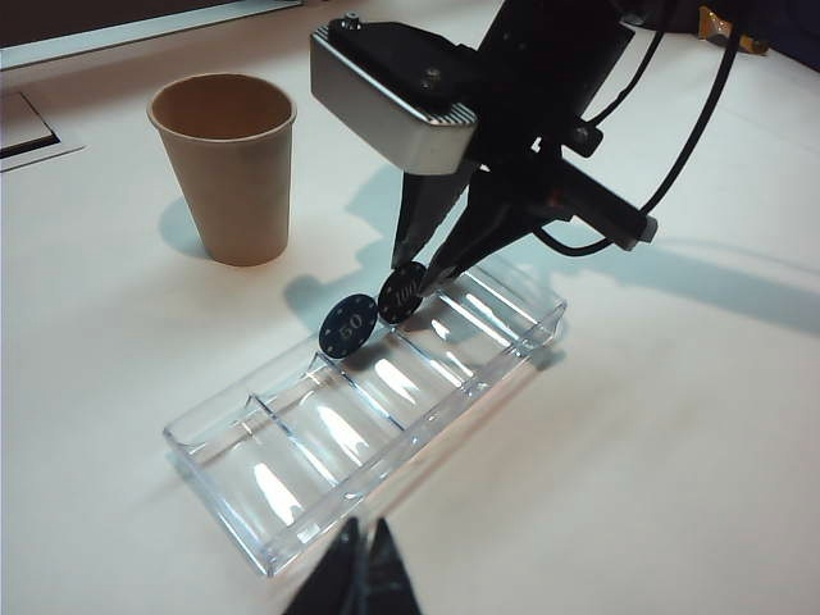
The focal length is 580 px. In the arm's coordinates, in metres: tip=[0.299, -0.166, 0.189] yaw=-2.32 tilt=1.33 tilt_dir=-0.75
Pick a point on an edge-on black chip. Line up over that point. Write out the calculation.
Edge-on black chip: pixel (400, 300)
Where the gripper would land: below the image
Offset right in the image ≈ -0.004 m
Offset up in the image ≈ 0.193 m
Image right, in the arm's axes = (cos(yaw), sin(yaw)) = (cos(-2.32), sin(-2.32)) = (-0.681, -0.732)
Image up, in the arm's axes = (-sin(yaw), cos(yaw)) = (0.732, -0.681)
Move = offset right * image right + offset up * image up = -0.004 * (-0.681, -0.732) + 0.193 * (0.732, -0.681) = (0.144, -0.129) m
Target = tip + move = (0.299, -0.166) + (0.144, -0.129) = (0.443, -0.295) m
Distance to move = sqrt(0.144^2 + (-0.129)^2) = 0.193 m
Lined up already (within 0.02 m)? 0.193 >= 0.02, so no
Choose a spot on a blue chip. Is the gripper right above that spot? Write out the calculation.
Blue chip: pixel (349, 326)
Where the gripper would land: below the image
Offset right in the image ≈ -0.030 m
Offset up in the image ≈ 0.170 m
Image right, in the arm's axes = (cos(yaw), sin(yaw)) = (cos(-2.32), sin(-2.32)) = (-0.681, -0.732)
Image up, in the arm's axes = (-sin(yaw), cos(yaw)) = (0.732, -0.681)
Move = offset right * image right + offset up * image up = -0.030 * (-0.681, -0.732) + 0.170 * (0.732, -0.681) = (0.145, -0.094) m
Target = tip + move = (0.299, -0.166) + (0.145, -0.094) = (0.444, -0.260) m
Distance to move = sqrt(0.145^2 + (-0.094)^2) = 0.173 m
Lined up (within 0.02 m)? 0.173 >= 0.02, so no
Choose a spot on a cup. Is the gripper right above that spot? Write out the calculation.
Cup: pixel (223, 124)
Where the gripper would land: below the image
Offset right in the image ≈ -0.113 m
Offset up in the image ≈ 0.286 m
Image right, in the arm's axes = (cos(yaw), sin(yaw)) = (cos(-2.32), sin(-2.32)) = (-0.681, -0.732)
Image up, in the arm's axes = (-sin(yaw), cos(yaw)) = (0.732, -0.681)
Move = offset right * image right + offset up * image up = -0.113 * (-0.681, -0.732) + 0.286 * (0.732, -0.681) = (0.286, -0.112) m
Target = tip + move = (0.299, -0.166) + (0.286, -0.112) = (0.585, -0.278) m
Distance to move = sqrt(0.286^2 + (-0.112)^2) = 0.307 m
Lined up (within 0.02 m)? 0.307 >= 0.02, so no
